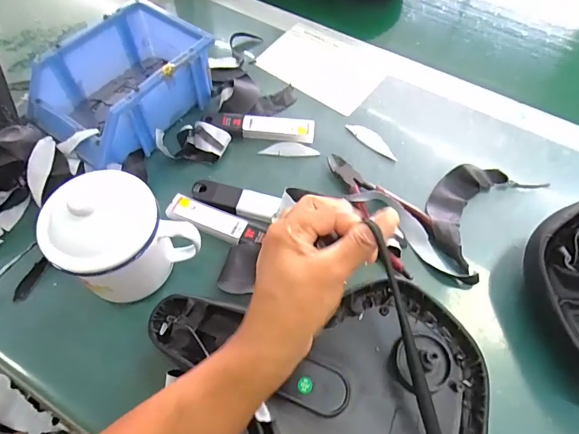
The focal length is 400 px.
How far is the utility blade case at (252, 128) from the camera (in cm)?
44.8
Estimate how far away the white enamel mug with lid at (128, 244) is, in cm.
31.7
